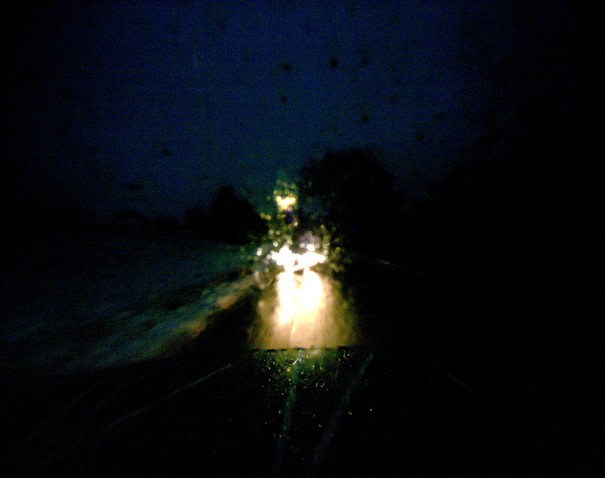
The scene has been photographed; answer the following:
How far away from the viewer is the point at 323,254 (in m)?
23.6

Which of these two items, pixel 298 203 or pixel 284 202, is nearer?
pixel 284 202

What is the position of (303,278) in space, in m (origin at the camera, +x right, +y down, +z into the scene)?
(-0.01, 1.85, 10.61)

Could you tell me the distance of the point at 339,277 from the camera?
367 inches

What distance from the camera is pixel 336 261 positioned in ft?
54.8

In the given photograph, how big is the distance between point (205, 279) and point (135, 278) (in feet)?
9.71

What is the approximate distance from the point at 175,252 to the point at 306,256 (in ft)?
59.8

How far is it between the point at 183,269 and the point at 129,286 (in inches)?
190

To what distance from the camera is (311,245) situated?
38.8 ft

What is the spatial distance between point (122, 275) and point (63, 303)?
444 cm

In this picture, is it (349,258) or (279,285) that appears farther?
(349,258)

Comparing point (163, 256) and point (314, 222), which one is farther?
point (314, 222)

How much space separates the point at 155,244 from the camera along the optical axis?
3193 cm

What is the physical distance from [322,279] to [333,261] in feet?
24.2

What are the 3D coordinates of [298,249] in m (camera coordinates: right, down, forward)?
(-0.28, 0.44, 12.32)

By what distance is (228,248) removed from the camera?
117 feet

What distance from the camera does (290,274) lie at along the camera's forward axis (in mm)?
10184

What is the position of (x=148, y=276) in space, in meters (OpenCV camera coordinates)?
(-7.43, 1.67, 10.15)

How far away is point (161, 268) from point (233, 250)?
2057cm

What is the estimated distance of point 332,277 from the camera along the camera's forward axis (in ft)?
29.9

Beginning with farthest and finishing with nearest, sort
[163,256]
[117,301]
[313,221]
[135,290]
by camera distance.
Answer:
[313,221]
[163,256]
[135,290]
[117,301]

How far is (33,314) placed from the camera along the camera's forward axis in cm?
502

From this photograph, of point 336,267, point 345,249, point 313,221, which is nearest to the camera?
point 336,267
